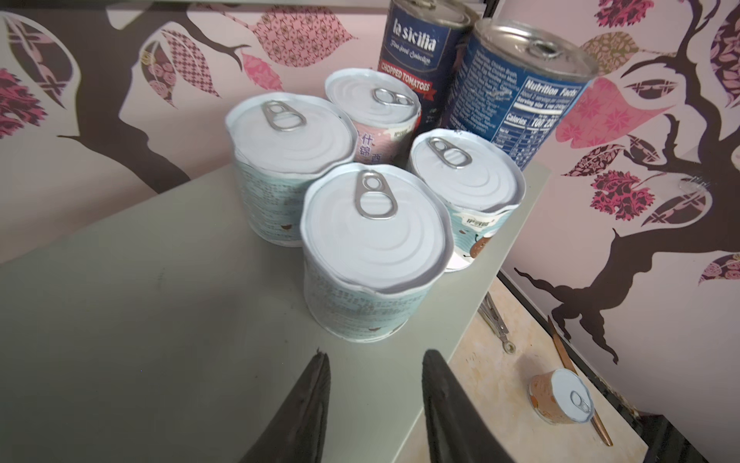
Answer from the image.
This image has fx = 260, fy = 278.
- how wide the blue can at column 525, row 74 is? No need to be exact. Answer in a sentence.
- For the blue can at column 525, row 74, the width is 3 inches.
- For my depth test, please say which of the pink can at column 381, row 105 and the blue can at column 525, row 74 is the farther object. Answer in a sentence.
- For the pink can at column 381, row 105 versus the blue can at column 525, row 74, the deeper object is the pink can.
